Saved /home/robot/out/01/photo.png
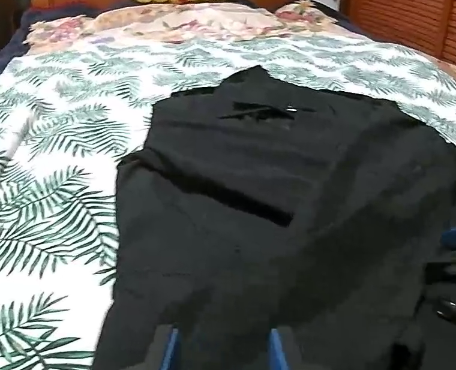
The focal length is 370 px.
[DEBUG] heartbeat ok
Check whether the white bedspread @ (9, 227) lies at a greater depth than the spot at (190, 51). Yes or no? no
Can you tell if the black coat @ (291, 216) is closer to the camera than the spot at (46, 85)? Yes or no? yes
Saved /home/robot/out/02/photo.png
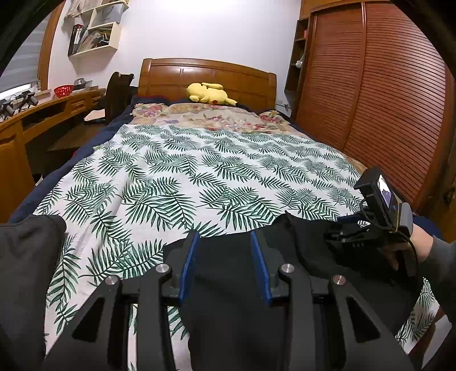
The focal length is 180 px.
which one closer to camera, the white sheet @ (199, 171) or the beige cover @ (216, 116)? white sheet
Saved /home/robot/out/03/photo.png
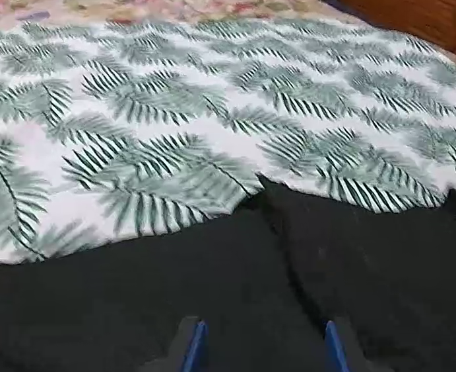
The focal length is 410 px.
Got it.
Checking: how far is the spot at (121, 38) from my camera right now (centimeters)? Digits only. 76.1
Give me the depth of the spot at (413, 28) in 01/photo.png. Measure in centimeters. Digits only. 123.8
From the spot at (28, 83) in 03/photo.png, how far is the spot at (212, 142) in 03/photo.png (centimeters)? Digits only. 30.9
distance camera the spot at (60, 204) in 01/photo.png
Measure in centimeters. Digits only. 36.1
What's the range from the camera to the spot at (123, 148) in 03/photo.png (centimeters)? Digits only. 41.4
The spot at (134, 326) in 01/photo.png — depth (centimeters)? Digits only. 19.6
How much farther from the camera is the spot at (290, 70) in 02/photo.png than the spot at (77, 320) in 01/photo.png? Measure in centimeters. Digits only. 139.8
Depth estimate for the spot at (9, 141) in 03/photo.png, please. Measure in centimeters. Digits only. 39.1
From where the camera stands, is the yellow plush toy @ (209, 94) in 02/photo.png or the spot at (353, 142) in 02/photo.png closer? spot at (353, 142) in 02/photo.png
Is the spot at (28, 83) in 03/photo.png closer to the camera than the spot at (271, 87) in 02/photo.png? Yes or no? yes
